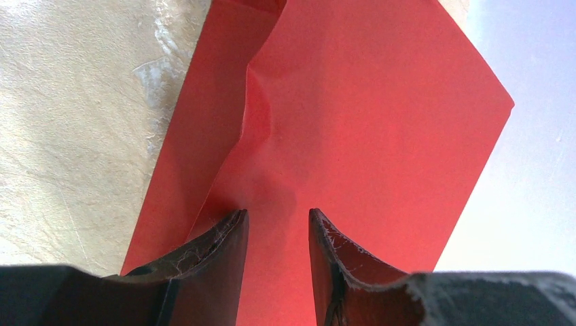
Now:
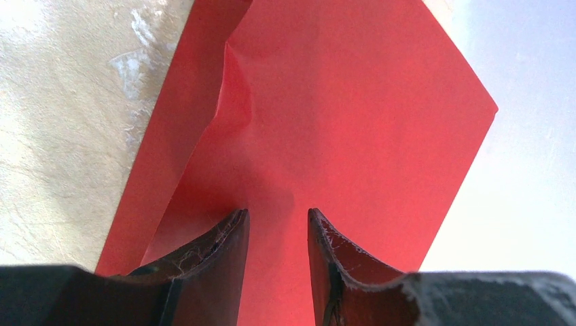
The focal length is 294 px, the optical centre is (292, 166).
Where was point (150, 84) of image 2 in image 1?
[171, 92]
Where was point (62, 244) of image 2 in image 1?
[86, 249]
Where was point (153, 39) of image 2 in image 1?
[175, 48]
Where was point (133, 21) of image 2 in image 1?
[156, 30]
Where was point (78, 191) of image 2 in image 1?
[101, 199]
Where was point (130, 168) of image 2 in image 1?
[151, 174]
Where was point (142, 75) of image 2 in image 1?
[164, 83]
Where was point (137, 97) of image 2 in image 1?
[158, 105]
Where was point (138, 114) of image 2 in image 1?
[159, 122]
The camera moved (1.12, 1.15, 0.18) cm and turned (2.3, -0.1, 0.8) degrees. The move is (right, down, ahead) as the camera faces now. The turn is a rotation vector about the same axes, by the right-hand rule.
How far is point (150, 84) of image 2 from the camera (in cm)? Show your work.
In image 1: (171, 92)
Lens distortion: small
With the camera's turn undone = (171, 92) rotated by (-2.3, 0.1, -0.8) degrees = (172, 106)
Disparity in x = 172 - 150 = 22 px
Pixels from centre = 172 - 292 = -120 px
Depth = (focal length × move right - pixels from centre × move ahead) / disparity = (294 × 1.12 - (-120) × 0.18) / 22 = (329.28 - (-21.6)) / 22 = 350.88 / 22 = 15.9 cm
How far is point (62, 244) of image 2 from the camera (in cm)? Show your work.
In image 1: (86, 249)
Lens distortion: small
With the camera's turn undone = (86, 249) rotated by (-2.3, 0.1, -0.8) degrees = (85, 265)
Disparity in x = 85 - 62 = 23 px
Pixels from centre = 85 - 292 = -207 px
Depth = (focal length × move right - pixels from centre × move ahead) / disparity = (294 × 1.12 - (-207) × 0.18) / 23 = (329.28 - (-37.26)) / 23 = 366.54 / 23 = 15.9 cm
